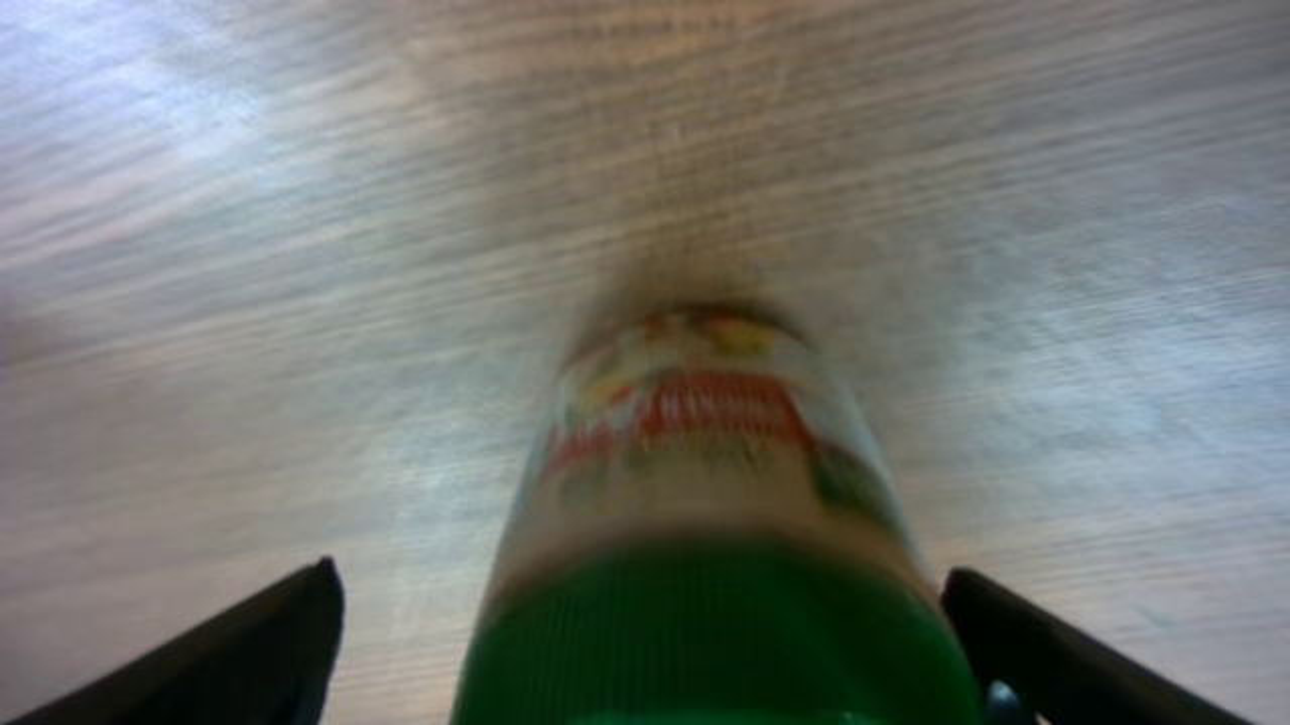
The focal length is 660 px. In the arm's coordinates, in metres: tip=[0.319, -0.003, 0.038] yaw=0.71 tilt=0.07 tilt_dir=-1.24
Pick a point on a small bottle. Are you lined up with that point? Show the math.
Small bottle: pixel (710, 597)
Going straight down, the gripper lands at: (645, 411)
Offset right in the picture ~ 0.008 m
Offset up in the picture ~ 0.022 m, ignoring height (the point only appears below the landing spot because of the viewpoint)
Picture right, in the arm's axes = (cos(yaw), sin(yaw)) = (cos(0.71), sin(0.71)) = (0.758, 0.652)
Picture up, in the arm's axes = (-sin(yaw), cos(yaw)) = (-0.652, 0.758)
Move = offset right * picture right + offset up * picture up = 0.008 * (0.758, 0.652) + 0.022 * (-0.652, 0.758) = (-0.008, 0.022) m
Goal = tip + move = (0.319, -0.003) + (-0.008, 0.022) = (0.311, 0.019) m
Distance to move = sqrt((-0.008)**2 + 0.022**2) = 0.023 m
Lined up (within 0.02 m)? 0.023 >= 0.02, so no
